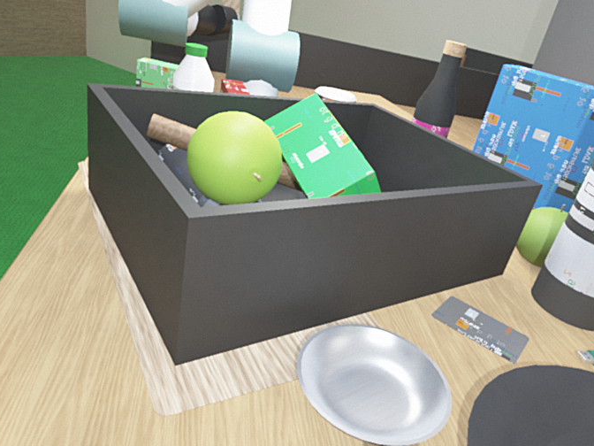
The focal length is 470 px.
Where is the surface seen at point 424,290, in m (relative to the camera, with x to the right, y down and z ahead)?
(0.131, 0.069, 0.473)

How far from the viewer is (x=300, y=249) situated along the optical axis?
0.349 m

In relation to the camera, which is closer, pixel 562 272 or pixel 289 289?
pixel 289 289

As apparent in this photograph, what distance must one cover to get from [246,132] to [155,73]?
46.5 centimetres

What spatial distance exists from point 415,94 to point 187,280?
4.059 ft

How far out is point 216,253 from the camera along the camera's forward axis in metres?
0.310

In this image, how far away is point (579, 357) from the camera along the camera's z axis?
428 mm

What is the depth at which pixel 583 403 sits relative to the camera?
0.362m

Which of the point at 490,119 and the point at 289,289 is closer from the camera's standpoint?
the point at 289,289

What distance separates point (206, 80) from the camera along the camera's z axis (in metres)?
0.693

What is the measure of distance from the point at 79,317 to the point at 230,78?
1.942 feet

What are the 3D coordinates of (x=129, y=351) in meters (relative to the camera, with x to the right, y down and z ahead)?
(-0.120, 0.093, 0.346)

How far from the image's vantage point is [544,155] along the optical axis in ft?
2.013

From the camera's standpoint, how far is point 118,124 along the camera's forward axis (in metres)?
0.409

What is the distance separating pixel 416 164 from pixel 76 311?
0.452m

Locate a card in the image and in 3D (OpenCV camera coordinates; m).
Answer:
(482, 328), at (0.181, 0.103, 0.446)

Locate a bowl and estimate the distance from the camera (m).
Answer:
[374,385], 0.350 m

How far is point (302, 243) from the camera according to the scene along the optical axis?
1.139 feet
